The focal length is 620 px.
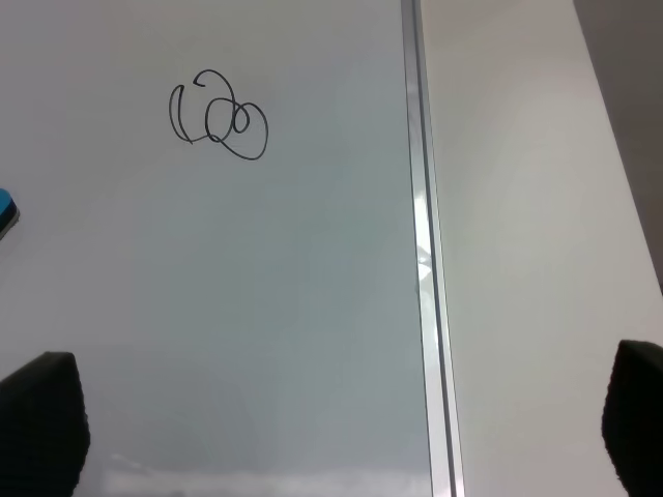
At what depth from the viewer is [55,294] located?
0.388m

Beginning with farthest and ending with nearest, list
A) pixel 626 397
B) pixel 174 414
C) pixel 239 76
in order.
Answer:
pixel 239 76
pixel 174 414
pixel 626 397

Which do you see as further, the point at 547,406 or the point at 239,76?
the point at 239,76

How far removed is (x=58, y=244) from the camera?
16.08 inches

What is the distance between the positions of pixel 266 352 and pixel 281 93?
0.216 meters

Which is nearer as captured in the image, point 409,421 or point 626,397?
point 626,397

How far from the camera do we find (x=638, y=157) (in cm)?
52.4

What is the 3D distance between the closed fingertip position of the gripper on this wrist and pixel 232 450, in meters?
0.249

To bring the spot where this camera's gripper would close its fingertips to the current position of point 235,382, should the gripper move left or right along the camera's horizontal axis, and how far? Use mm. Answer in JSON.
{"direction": "left", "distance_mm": 60}

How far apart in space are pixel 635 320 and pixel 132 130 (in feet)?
1.232

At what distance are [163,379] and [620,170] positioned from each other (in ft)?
1.192

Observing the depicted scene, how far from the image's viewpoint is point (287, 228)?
42.9cm

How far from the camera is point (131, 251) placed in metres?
0.411

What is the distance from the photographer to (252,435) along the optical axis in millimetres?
354

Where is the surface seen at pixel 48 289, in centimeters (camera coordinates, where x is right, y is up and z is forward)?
(-17.3, -2.3, 38.9)

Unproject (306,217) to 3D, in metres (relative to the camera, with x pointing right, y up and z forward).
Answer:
(-0.016, 0.024, 0.435)

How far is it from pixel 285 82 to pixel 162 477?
30.7 cm

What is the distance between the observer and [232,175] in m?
0.451

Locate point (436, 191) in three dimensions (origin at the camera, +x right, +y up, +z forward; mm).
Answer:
(79, 45, 456)

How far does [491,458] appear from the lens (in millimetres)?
360

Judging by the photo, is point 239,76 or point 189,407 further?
point 239,76

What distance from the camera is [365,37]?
53.0 cm

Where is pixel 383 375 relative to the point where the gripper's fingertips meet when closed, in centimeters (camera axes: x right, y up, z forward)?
(2.9, -4.4, 25.9)

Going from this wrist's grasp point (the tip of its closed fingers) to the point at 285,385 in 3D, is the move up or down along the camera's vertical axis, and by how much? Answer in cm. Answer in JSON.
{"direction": "down", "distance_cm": 4.9}

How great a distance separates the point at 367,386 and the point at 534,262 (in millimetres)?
152

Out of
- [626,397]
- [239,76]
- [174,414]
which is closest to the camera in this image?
[626,397]

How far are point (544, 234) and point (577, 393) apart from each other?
11.6cm
